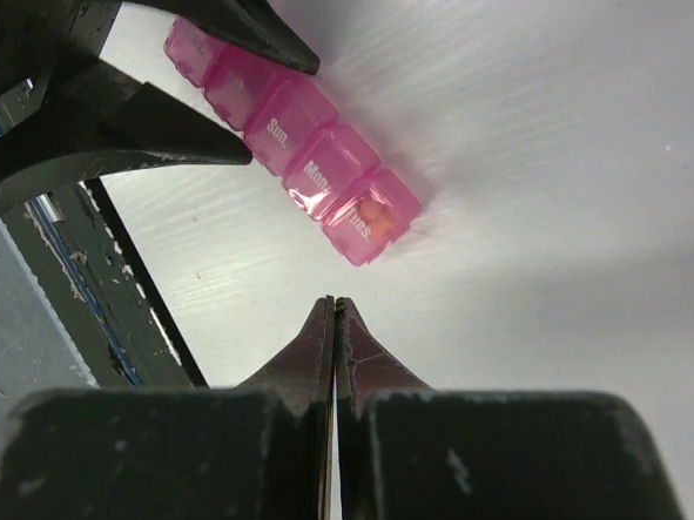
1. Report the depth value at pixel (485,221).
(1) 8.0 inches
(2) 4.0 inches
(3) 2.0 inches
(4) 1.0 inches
1
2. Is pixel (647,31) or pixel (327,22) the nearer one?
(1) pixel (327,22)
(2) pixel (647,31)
2
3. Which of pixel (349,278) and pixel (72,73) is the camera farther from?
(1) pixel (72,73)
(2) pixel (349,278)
2
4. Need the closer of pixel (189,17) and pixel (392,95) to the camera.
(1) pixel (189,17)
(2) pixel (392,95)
1
